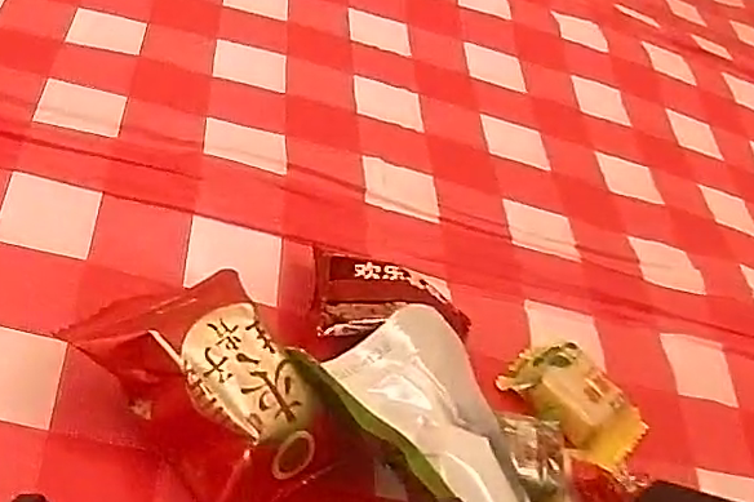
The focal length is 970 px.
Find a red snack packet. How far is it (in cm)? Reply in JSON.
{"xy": [230, 411], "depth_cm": 21.0}
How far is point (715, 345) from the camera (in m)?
0.316
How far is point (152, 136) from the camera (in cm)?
30.9
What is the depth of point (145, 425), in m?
0.224
